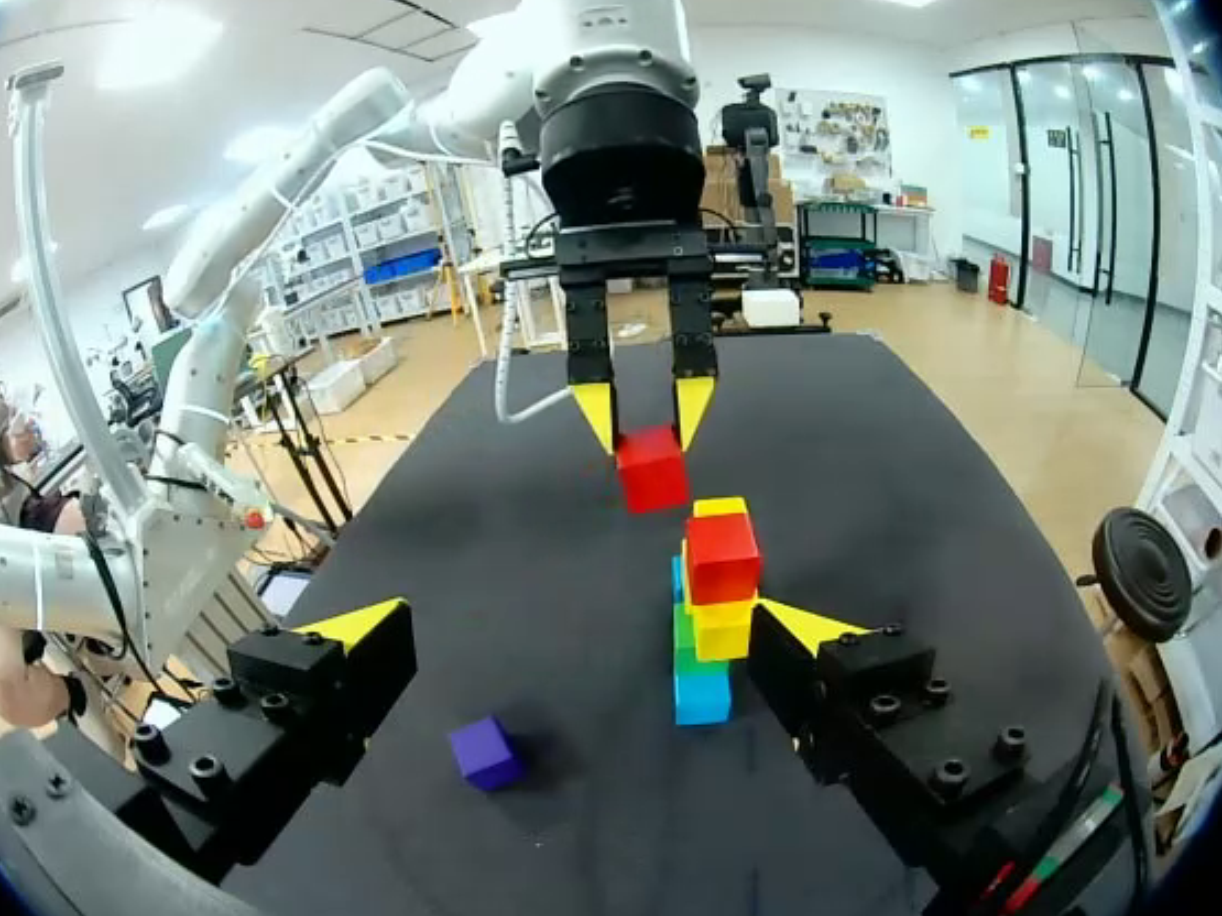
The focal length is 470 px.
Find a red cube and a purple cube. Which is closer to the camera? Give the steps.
Red cube: pixel (650, 454), depth ~ 22.0 cm
Purple cube: pixel (487, 762), depth ~ 19.6 cm
Comparison: 19.6 < 22.0
Closer to the camera: purple cube
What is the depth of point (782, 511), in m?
0.370
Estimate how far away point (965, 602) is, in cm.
24.5
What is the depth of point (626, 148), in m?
0.145
